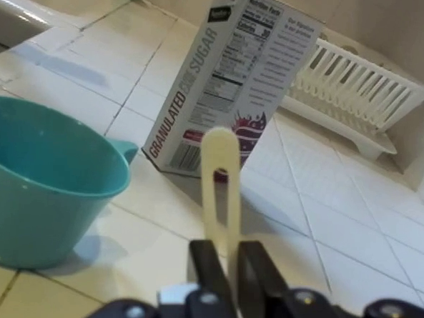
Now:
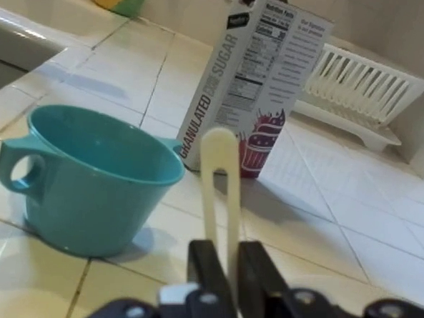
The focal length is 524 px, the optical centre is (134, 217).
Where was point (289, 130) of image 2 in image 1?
[280, 130]
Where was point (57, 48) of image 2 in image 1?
[43, 26]
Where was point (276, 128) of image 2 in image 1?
[256, 132]
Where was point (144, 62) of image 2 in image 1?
[135, 48]
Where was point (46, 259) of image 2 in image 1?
out of view
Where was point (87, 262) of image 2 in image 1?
[14, 275]
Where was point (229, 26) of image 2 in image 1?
[210, 20]
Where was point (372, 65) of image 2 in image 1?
[373, 68]
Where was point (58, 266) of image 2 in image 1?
out of view
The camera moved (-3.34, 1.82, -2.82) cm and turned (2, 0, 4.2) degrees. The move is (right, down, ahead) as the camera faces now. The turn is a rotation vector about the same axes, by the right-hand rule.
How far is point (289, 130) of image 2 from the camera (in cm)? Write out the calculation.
In image 1: (280, 130)
Lens distortion: small
With the camera's turn undone = (280, 130) rotated by (-2, 0, -4.2) degrees = (273, 138)
Disparity in x = 273 - 289 = -16 px
Pixels from centre = 273 - 134 = 139 px
Depth = (focal length * move right - pixels from centre * move ahead) / disparity = (524 * (-3.34) - 139 * (-2.82)) / (-16) = (-1750.16 - (-391.98)) / (-16) = -1358.18 / (-16) = 84.9 cm
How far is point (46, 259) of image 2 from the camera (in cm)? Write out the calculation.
In image 1: out of view, so can't triangulate
Depth by eye ≈ 29.3 cm
